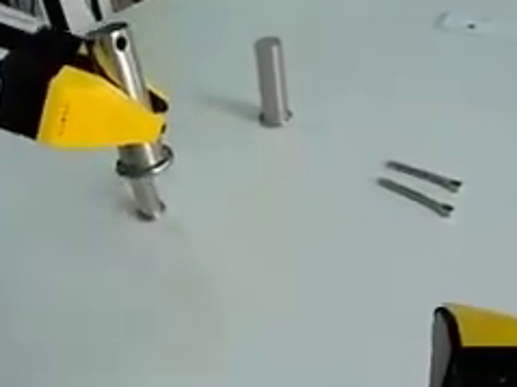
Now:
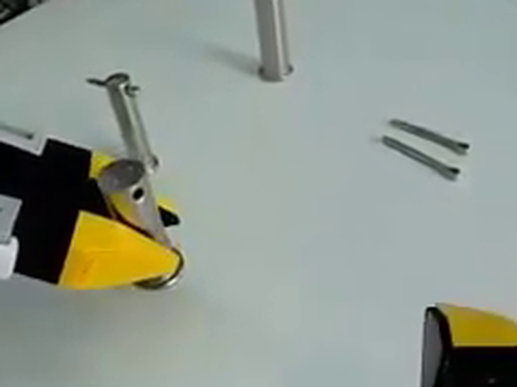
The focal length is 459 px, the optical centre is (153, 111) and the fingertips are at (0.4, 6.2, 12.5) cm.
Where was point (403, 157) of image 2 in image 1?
[399, 197]
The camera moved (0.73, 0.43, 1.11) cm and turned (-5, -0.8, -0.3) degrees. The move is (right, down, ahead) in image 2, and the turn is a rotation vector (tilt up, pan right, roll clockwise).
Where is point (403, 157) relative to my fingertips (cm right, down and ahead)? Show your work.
Match in image 1: (399, 197)
Lens distortion: too large to triangulate
Depth by eye: about 23.0 cm
Right of the camera: about 14.0 cm
Down from the camera: about 2.6 cm
Offset = (right, down, depth) - fingertips = (14.0, 2.6, 23.0) - (0.4, 6.2, 12.5) = (13.6, -3.6, 10.5) cm
Between the fingers? no
